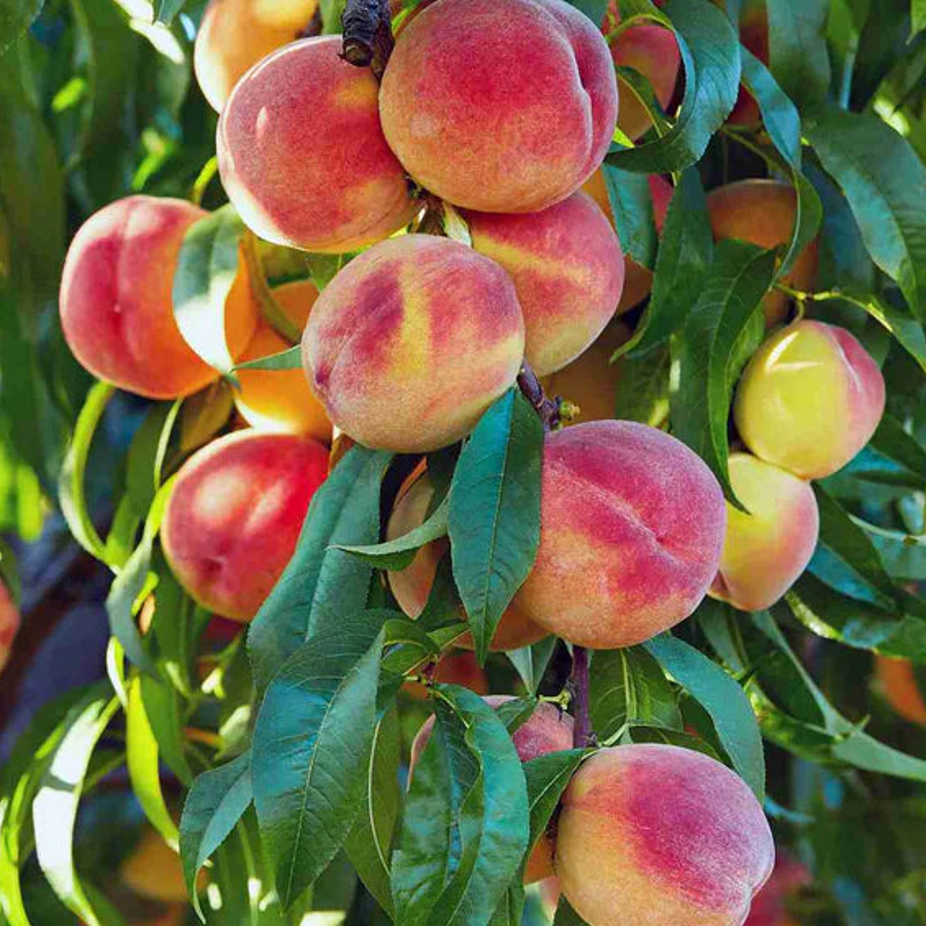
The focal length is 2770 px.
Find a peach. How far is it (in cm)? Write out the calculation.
Position in the image: (499, 100)
Opposite edges: (379, 95), (618, 102)
Span in pixels = sqrt((618 - 379)^2 + (102 - 95)^2) = 239 px
True span ≈ 7.9 cm
Distance from the camera = focal length * true span / span in pixels = 2770 * 7.9 / 239 = 91.6 cm
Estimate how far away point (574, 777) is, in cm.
89.0
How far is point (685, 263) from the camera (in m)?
1.037
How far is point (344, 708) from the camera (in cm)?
84.5
